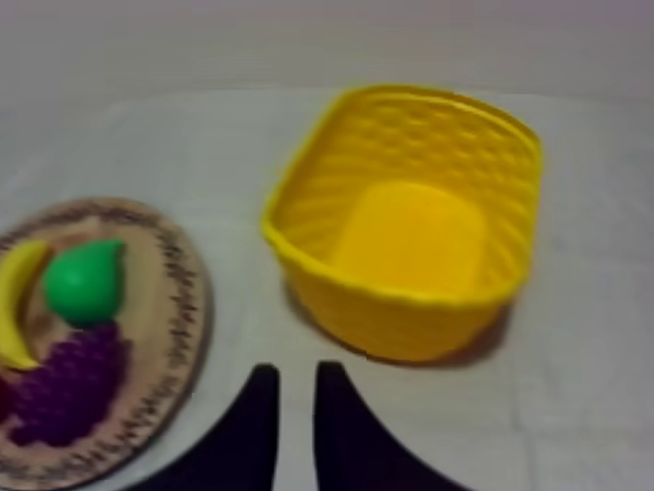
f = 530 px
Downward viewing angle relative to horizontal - 50 deg
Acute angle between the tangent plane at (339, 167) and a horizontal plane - 74 deg
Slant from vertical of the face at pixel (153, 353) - 82 deg
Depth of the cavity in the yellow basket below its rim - 0.11 m
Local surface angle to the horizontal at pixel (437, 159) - 80 deg
